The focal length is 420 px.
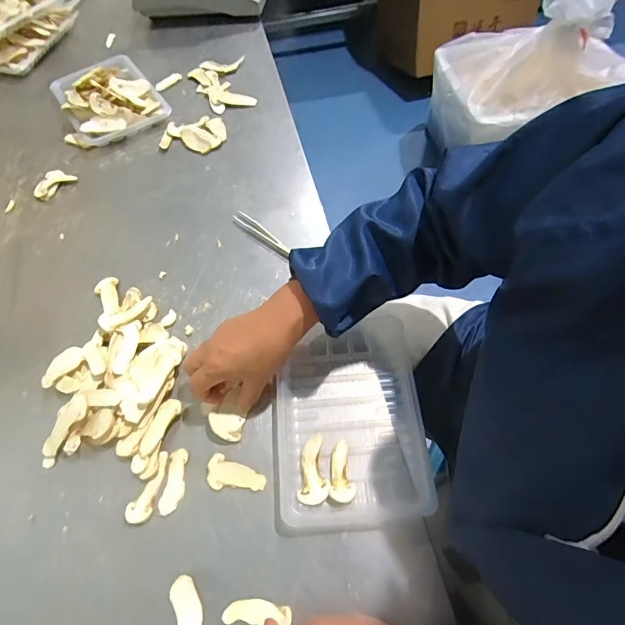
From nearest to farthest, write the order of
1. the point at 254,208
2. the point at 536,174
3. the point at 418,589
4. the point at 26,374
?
1. the point at 536,174
2. the point at 418,589
3. the point at 26,374
4. the point at 254,208

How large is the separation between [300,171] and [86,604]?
57.4cm

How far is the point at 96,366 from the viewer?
0.471 meters

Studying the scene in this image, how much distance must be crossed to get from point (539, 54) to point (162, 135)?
45.09 inches

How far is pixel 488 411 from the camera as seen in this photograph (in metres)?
0.297

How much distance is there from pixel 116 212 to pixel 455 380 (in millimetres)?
524

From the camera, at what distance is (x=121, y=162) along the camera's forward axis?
0.660 m

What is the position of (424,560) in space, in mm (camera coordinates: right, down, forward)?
(104, 229, 387)

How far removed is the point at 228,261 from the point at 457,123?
1093mm

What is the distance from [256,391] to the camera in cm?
41.6

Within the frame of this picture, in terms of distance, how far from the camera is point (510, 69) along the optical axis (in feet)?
4.131

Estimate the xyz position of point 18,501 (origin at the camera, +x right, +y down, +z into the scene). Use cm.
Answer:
(-30.0, 19.3, 42.7)

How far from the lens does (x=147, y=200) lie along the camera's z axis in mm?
618

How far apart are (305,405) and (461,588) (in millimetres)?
225

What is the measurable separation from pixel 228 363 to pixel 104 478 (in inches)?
7.41

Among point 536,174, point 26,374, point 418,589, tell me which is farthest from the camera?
point 26,374

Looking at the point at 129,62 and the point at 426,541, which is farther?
the point at 129,62

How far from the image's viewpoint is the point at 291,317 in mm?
395

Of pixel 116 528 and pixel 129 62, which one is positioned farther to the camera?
pixel 129 62

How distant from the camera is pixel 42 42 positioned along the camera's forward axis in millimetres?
774

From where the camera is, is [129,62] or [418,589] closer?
[418,589]

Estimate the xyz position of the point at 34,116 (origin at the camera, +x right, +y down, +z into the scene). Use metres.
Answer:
(-0.479, -0.337, 0.721)

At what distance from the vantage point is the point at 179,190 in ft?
2.052
